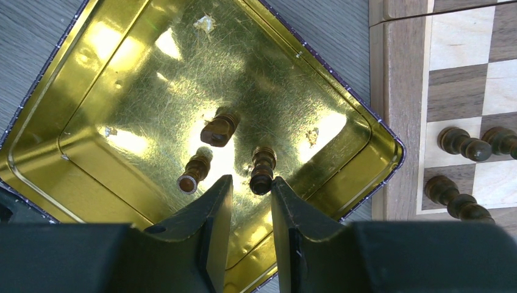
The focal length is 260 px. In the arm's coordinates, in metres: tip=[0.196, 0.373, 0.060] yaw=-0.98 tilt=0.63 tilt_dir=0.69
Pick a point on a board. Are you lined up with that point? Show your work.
Board: pixel (444, 56)
Where the gripper would land if it went straight down: (249, 181)
Offset right in the image ≈ 0.107 m
Offset up in the image ≈ 0.069 m
Image right, in the arm's axes = (cos(yaw), sin(yaw)) = (cos(-0.98), sin(-0.98)) = (0.557, -0.830)
Image up, in the arm's axes = (-sin(yaw), cos(yaw)) = (0.830, 0.557)
Move = offset right · image right + offset up · image up = 0.107 · (0.557, -0.830) + 0.069 · (0.830, 0.557) = (0.117, -0.050) m
Goal = tip + move = (0.196, 0.373) + (0.117, -0.050) = (0.313, 0.323) m
Distance to move = √(0.117² + (-0.050)²) = 0.127 m
Lined up (within 0.02 m)? 0.127 ≥ 0.02, so no
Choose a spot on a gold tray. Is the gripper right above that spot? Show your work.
Gold tray: pixel (160, 60)
Where the gripper would land if it went straight down: (249, 181)
Offset right in the image ≈ -0.061 m
Offset up in the image ≈ 0.069 m
Image right, in the arm's axes = (cos(yaw), sin(yaw)) = (cos(-0.98), sin(-0.98)) = (0.557, -0.830)
Image up, in the arm's axes = (-sin(yaw), cos(yaw)) = (0.830, 0.557)
Move = offset right · image right + offset up · image up = -0.061 · (0.557, -0.830) + 0.069 · (0.830, 0.557) = (0.023, 0.089) m
Goal = tip + move = (0.196, 0.373) + (0.023, 0.089) = (0.219, 0.462) m
Distance to move = √(0.023² + 0.089²) = 0.092 m
Lined up (within 0.02 m)? 0.092 ≥ 0.02, so no
